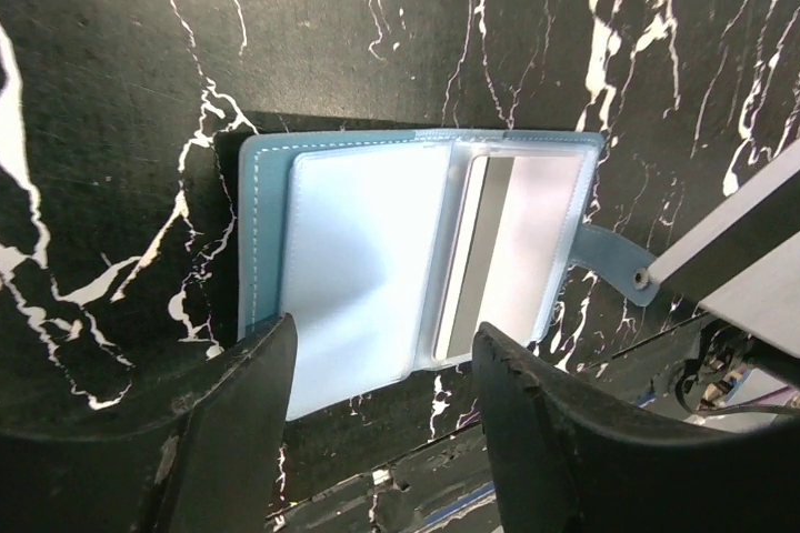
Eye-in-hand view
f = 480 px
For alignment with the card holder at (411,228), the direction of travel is right.
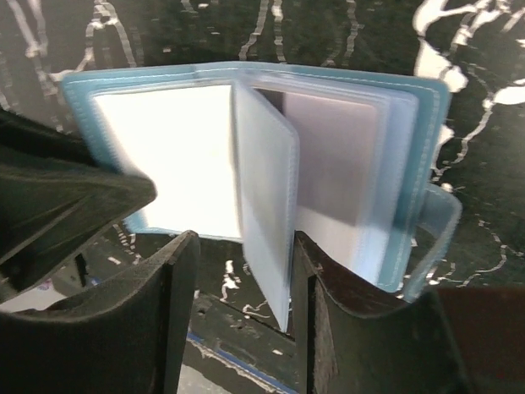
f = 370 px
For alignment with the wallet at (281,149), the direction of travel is right.
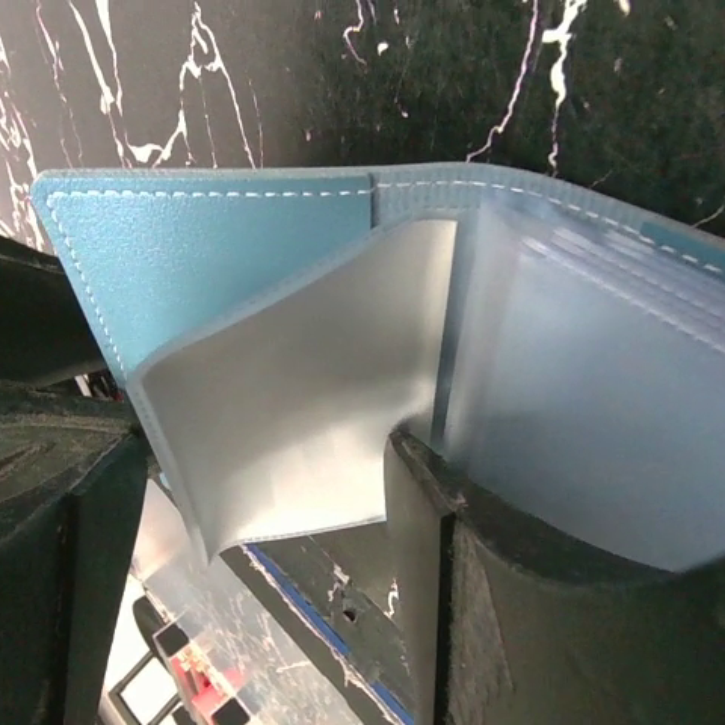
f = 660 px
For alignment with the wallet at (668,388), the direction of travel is right.
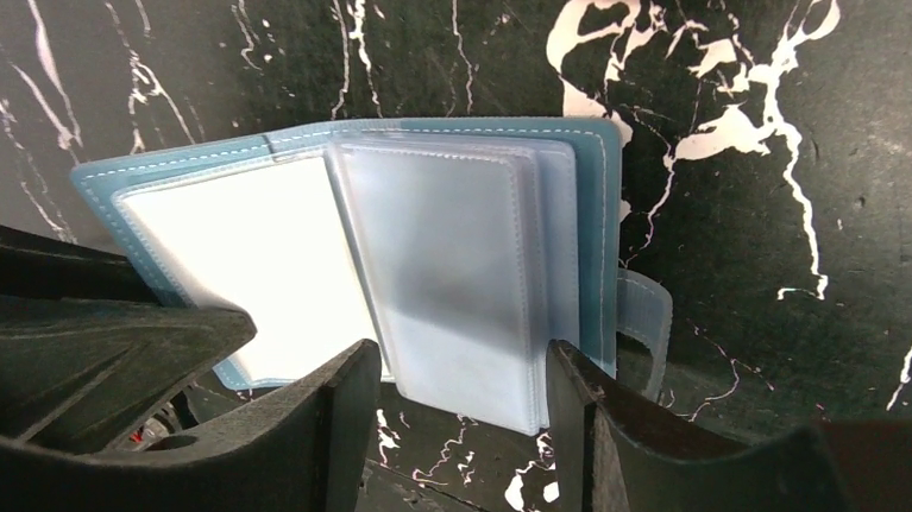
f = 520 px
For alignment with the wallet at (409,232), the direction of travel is left.
